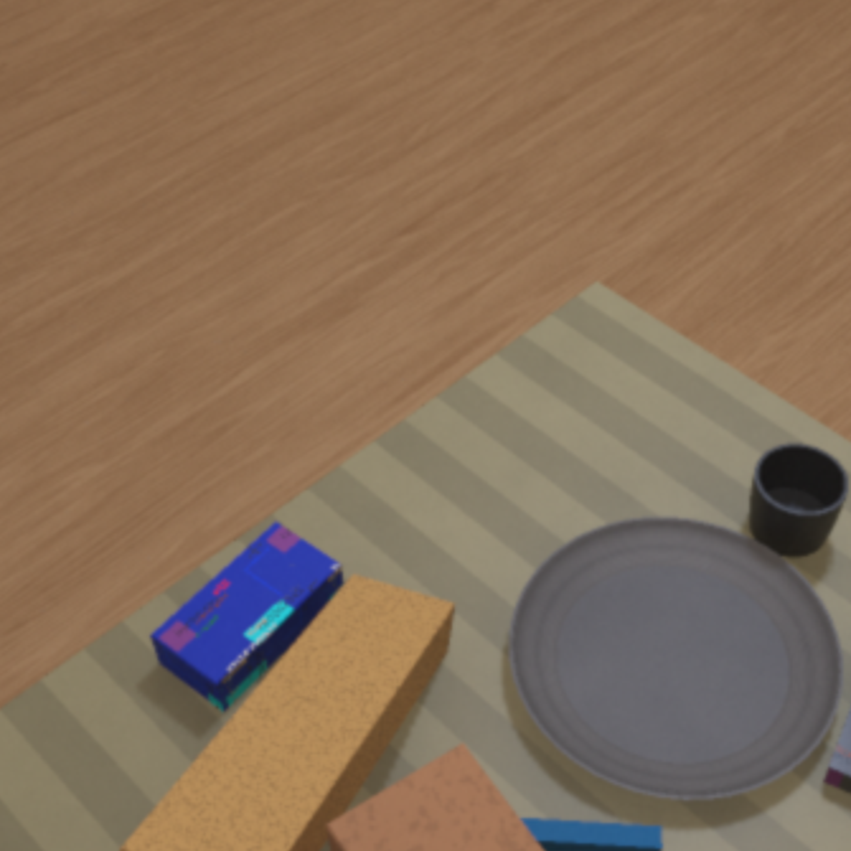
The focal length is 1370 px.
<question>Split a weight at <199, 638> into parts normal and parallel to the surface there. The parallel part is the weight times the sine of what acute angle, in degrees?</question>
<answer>0</answer>
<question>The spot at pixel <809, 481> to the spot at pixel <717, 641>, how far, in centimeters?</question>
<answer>11</answer>
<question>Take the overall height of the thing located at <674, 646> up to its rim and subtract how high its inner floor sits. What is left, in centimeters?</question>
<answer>1</answer>
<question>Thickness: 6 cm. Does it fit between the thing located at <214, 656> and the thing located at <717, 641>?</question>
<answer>Yes.</answer>
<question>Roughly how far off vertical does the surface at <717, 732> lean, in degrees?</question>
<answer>90</answer>
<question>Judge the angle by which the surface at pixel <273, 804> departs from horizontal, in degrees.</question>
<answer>25</answer>
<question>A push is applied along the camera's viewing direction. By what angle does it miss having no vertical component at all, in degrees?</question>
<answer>48</answer>
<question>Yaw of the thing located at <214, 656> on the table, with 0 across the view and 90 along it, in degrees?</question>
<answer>51</answer>
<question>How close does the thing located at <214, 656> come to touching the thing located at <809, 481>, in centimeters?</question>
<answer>21</answer>
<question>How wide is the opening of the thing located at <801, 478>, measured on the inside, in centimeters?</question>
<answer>4</answer>
